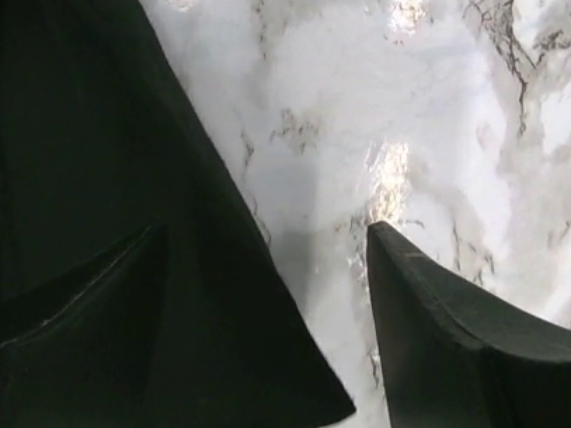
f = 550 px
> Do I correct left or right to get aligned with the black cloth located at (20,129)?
left
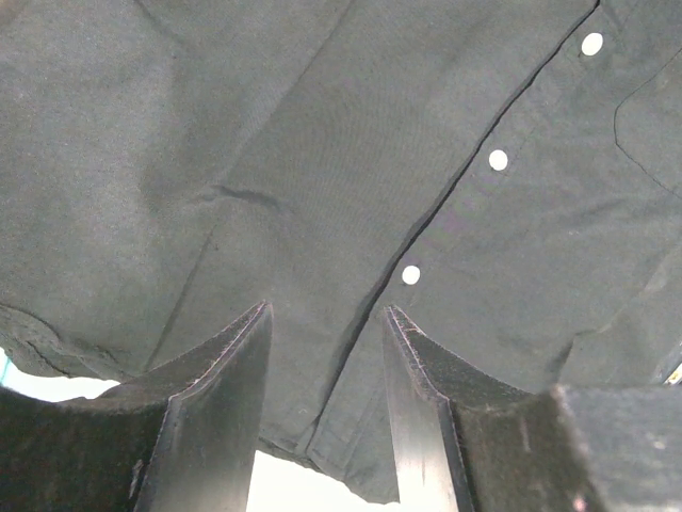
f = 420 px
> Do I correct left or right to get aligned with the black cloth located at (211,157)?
left
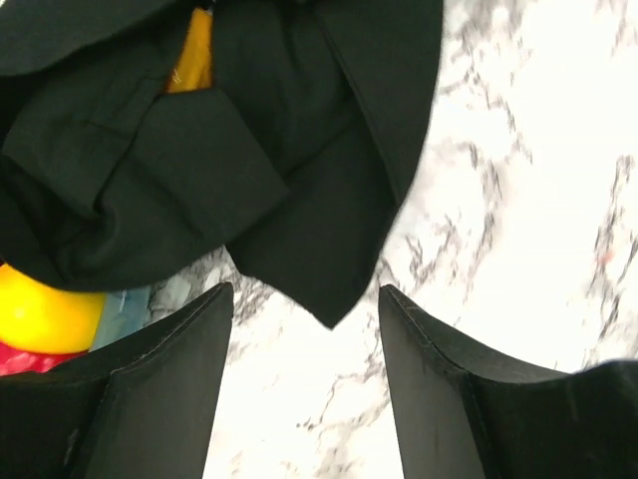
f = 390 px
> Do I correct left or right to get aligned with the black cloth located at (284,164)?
left
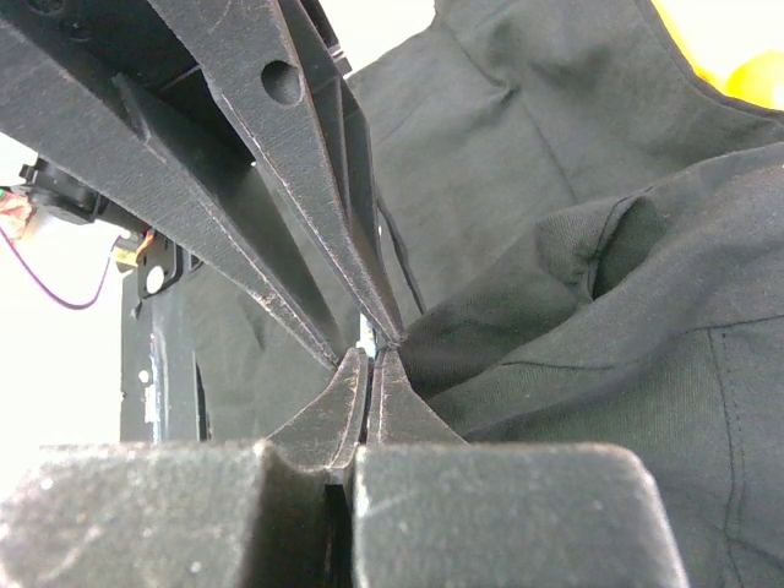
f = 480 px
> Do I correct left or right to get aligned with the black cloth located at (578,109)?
right
